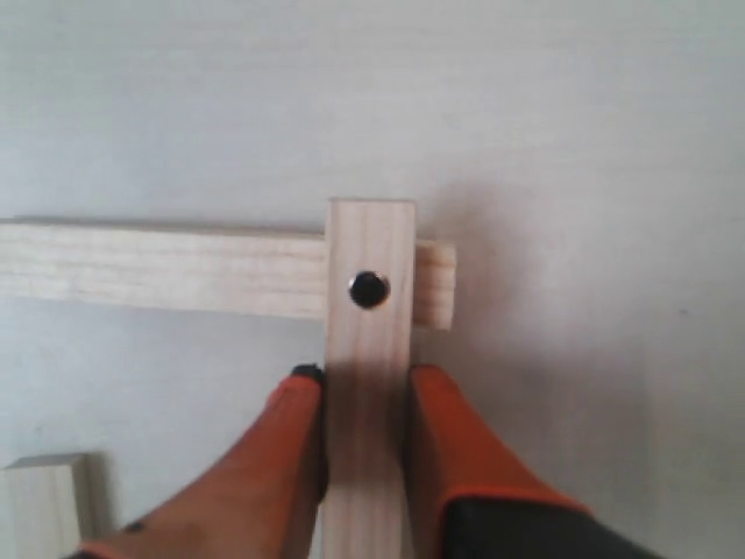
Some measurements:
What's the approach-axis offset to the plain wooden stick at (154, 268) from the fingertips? Estimated 1.4 cm.
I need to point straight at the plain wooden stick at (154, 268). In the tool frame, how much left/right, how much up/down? The gripper should go 4.6 cm left and 2.6 cm up.
